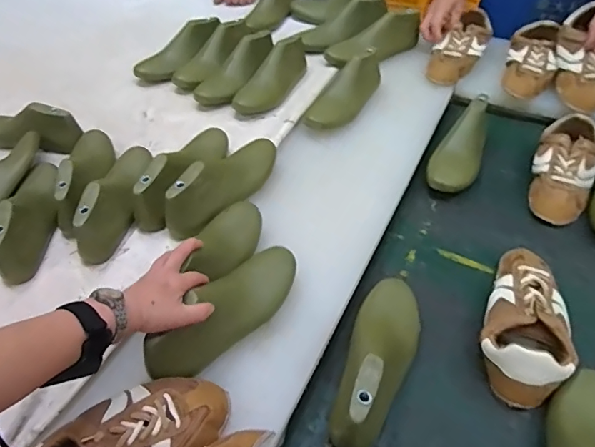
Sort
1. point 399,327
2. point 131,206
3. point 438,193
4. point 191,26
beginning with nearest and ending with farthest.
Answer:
point 399,327
point 131,206
point 438,193
point 191,26

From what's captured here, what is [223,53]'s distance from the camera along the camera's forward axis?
105.6cm

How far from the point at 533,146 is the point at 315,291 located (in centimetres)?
54.1

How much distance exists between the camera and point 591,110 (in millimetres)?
975

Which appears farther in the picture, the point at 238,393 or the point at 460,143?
the point at 460,143

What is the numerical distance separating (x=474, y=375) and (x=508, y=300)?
0.109 m

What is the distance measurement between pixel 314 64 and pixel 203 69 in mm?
256

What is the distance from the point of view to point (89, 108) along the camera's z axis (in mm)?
943

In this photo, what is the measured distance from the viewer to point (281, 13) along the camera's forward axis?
48.62 inches

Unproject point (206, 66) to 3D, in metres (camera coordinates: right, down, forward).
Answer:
(-0.202, -0.346, 1.010)

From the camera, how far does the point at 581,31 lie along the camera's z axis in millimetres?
1020

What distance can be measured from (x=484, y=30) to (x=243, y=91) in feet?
1.864

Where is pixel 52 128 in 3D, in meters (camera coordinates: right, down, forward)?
(-0.463, -0.181, 0.824)

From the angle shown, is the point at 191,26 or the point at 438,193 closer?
the point at 438,193

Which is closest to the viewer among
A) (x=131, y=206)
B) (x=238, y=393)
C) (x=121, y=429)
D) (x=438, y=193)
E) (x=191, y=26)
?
(x=121, y=429)

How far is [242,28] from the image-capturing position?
1.078 metres

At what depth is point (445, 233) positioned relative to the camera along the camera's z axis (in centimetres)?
80.4

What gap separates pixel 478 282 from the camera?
0.739m

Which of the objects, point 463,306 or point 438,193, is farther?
point 438,193

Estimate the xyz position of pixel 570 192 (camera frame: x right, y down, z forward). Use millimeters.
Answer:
(443, -52, 843)

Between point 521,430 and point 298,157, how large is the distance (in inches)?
20.03

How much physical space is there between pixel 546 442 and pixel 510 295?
0.587ft

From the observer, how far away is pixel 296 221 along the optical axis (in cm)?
73.2
